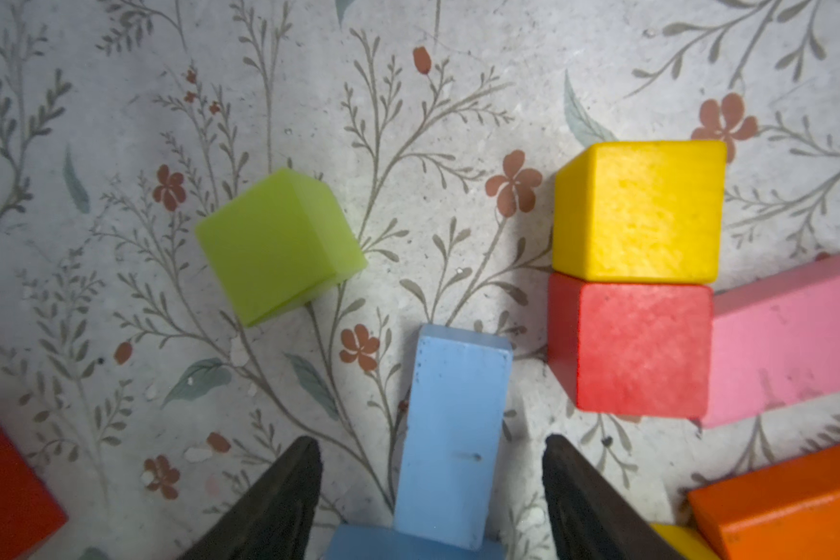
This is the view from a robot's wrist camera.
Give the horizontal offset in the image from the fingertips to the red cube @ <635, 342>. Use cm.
4.9 centimeters right
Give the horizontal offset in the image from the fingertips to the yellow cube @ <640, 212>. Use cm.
4.9 centimeters right
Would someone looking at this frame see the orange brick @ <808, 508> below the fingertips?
yes
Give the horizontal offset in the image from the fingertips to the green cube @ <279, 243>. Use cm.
4.2 centimeters left
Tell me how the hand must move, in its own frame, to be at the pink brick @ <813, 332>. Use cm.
10.3 centimeters right, 3.3 centimeters up and 0.9 centimeters forward
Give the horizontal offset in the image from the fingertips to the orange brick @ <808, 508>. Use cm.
10.3 centimeters right
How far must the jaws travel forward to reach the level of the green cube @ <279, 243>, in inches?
0.7 inches
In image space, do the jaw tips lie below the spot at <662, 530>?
no
